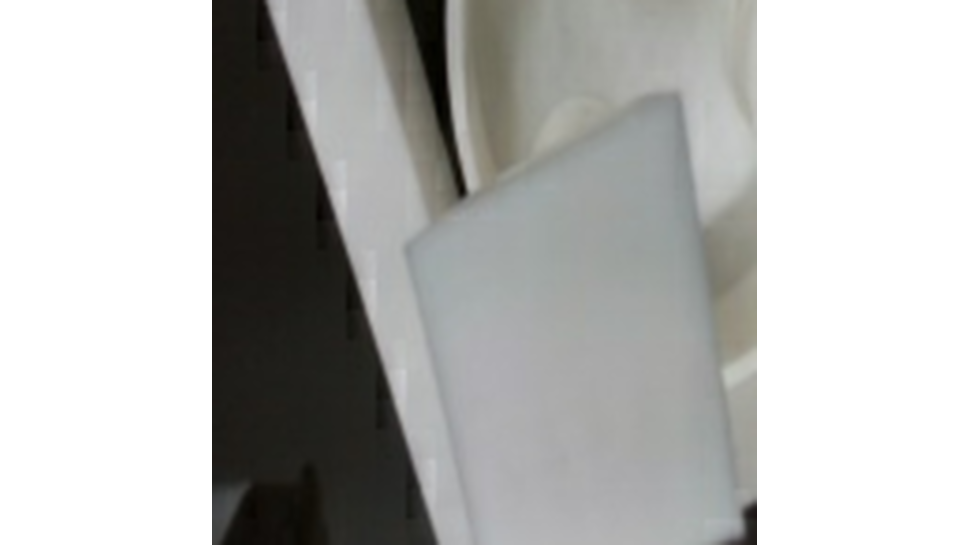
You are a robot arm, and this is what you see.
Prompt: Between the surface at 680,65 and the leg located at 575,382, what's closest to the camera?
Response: Closer: the leg located at 575,382

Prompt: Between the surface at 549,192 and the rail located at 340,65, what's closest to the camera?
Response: Pretty sure it's the surface at 549,192.

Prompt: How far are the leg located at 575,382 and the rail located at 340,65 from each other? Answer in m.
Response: ~0.080 metres

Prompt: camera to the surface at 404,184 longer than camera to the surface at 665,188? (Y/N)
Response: Y.

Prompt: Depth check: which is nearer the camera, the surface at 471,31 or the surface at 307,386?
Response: The surface at 471,31, I think.

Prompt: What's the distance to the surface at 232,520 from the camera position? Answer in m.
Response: Approximately 0.078 metres.

